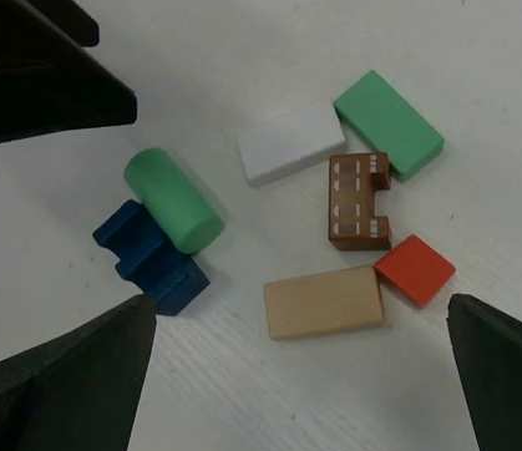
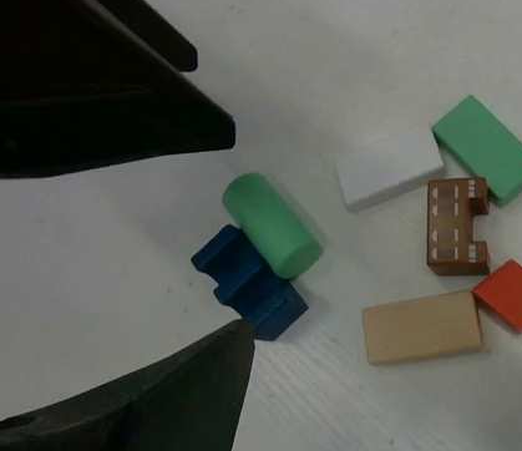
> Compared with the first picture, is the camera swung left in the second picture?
yes
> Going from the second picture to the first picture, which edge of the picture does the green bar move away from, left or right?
right
